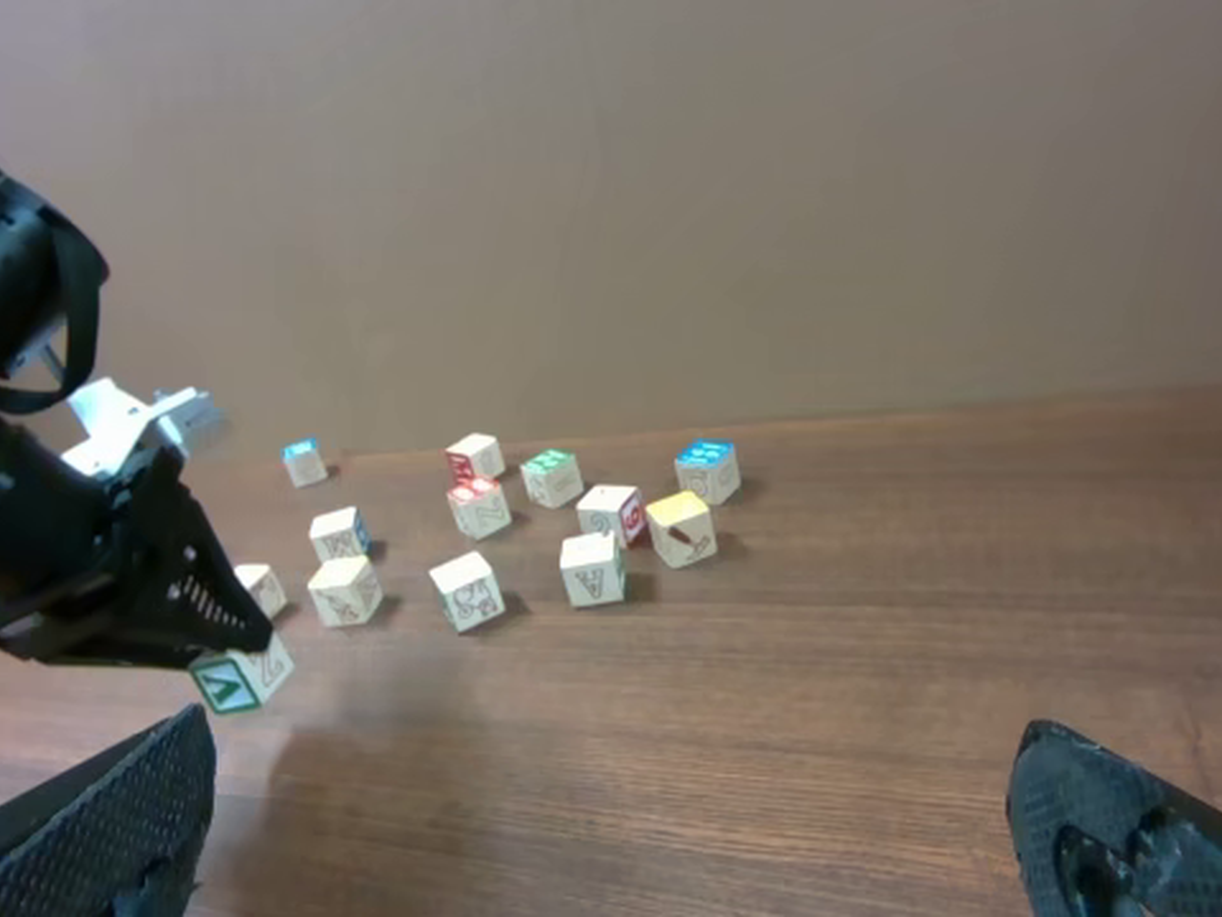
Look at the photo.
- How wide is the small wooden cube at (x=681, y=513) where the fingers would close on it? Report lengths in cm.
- Around 3.6 centimeters, I'd say.
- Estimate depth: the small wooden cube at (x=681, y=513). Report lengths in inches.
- Close to 18.5 inches.
